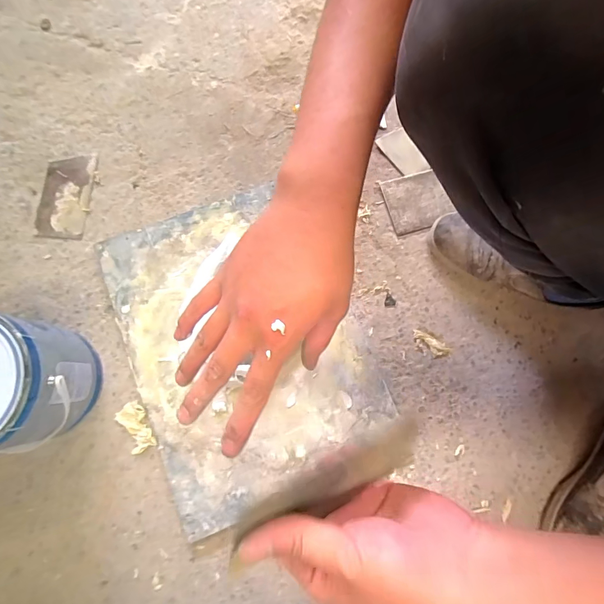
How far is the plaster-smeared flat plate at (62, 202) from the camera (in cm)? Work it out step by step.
Opposite edges: (72, 157), (57, 239)
True span ≈ 13.1 cm
Span in pixels = √((72 - 57)² + (239 - 157)²) = 83 px
Focal length ≈ 380 px
Distance = focal length × true span / span in pixels = 380 × 13.1 / 83 = 60.0 cm
